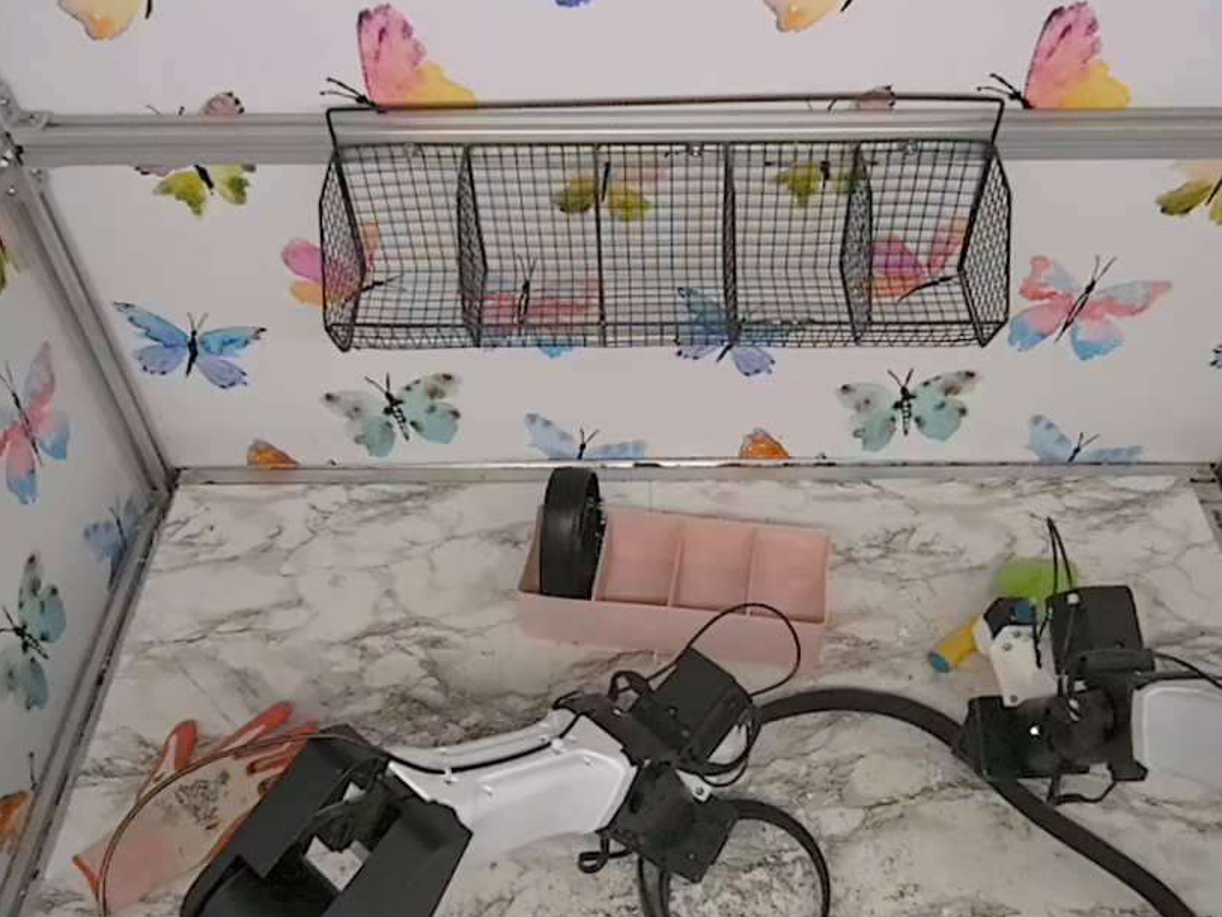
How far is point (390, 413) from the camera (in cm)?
122.9
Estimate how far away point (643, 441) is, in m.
1.265
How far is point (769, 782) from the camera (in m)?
0.996
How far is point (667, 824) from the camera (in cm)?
81.3
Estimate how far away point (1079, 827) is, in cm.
94.0
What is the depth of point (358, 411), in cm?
122.3
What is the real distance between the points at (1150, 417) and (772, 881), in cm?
67.5
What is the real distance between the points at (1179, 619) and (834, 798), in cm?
40.8
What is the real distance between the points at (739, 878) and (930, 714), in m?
0.235
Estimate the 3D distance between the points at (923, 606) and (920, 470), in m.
0.217
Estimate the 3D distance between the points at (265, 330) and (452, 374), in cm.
19.0
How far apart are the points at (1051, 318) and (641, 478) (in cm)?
45.3
